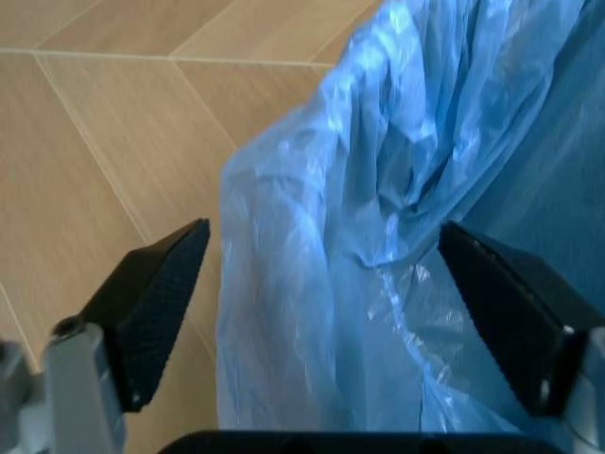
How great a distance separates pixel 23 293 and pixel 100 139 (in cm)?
15.7

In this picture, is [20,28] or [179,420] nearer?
[179,420]

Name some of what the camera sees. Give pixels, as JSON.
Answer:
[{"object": "blue bag", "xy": [398, 235]}]

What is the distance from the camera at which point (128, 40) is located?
17.03 inches

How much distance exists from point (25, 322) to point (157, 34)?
0.318 m

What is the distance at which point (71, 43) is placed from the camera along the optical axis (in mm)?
428

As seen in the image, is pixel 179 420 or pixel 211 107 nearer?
pixel 179 420

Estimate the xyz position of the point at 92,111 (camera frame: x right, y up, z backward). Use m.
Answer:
(-0.273, 0.116, -0.398)

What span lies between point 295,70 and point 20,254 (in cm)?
37.1

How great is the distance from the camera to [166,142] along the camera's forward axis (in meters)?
0.387

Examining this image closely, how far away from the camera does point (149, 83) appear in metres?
0.412

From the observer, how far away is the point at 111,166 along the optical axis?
0.376 metres

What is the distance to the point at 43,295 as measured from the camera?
331 mm

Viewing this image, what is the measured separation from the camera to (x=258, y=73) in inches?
16.51

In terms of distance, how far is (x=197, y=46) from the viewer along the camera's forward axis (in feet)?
1.414

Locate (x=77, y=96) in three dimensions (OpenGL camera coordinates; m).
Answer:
(-0.297, 0.133, -0.404)

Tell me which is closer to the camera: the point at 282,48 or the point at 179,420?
the point at 179,420

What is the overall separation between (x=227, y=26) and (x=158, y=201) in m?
0.221
